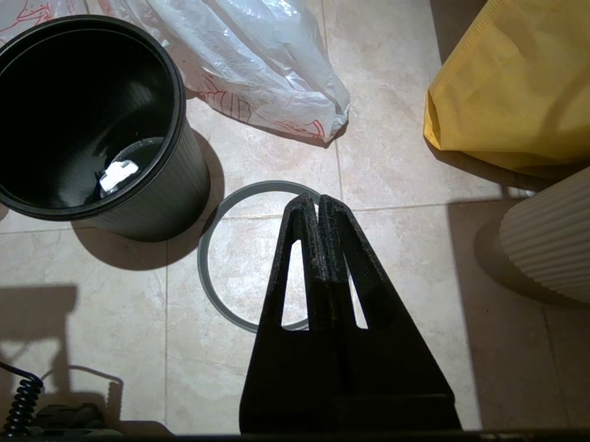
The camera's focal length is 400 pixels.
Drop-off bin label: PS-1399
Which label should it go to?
It should go to the bin labelled PS-1399.
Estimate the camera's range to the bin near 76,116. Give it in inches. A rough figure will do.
23 inches.
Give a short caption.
A black gripper points toward a grey ring beside a black bin.
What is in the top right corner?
A yellow bag
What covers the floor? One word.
Tiles
